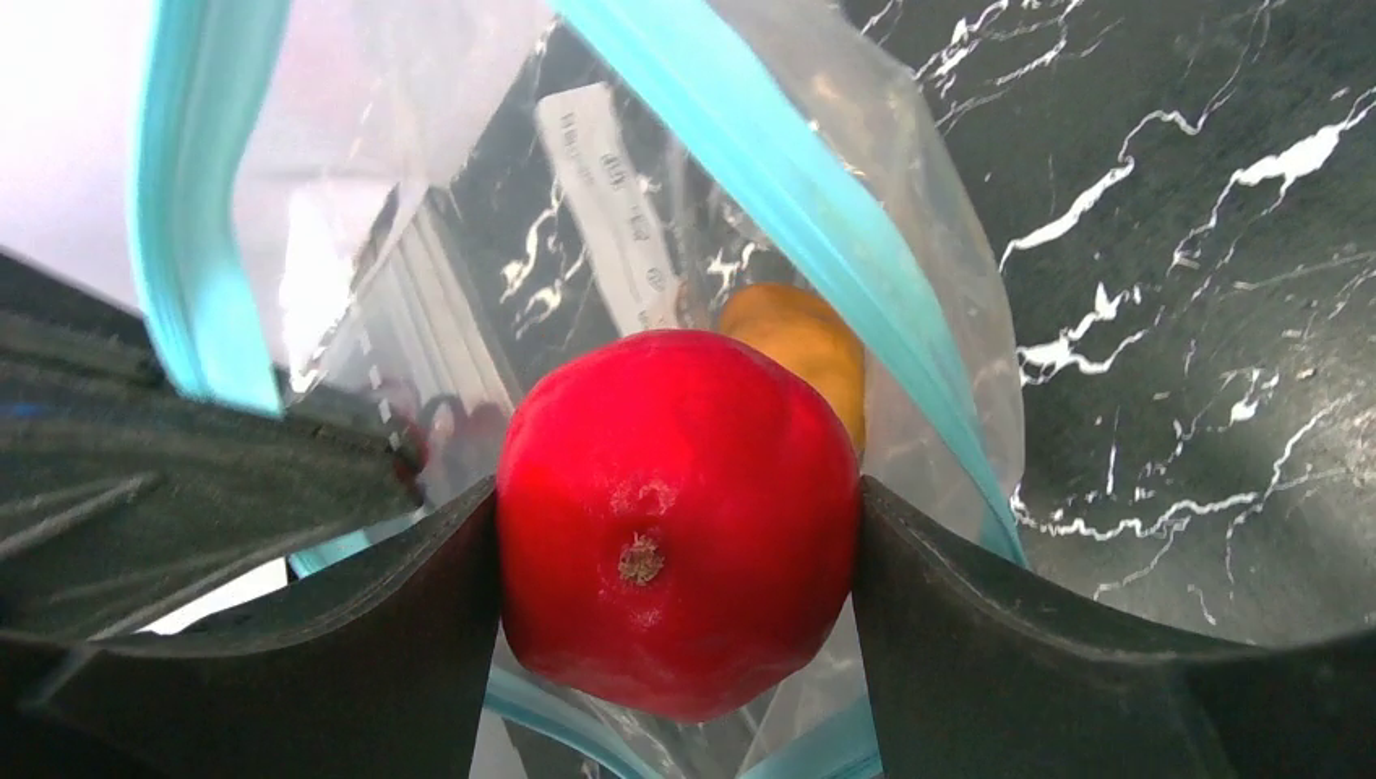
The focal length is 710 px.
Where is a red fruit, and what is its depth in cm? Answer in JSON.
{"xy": [680, 471], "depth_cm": 10.4}
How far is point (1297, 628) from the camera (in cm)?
22.4
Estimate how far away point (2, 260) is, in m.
0.098
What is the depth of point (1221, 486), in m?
0.239
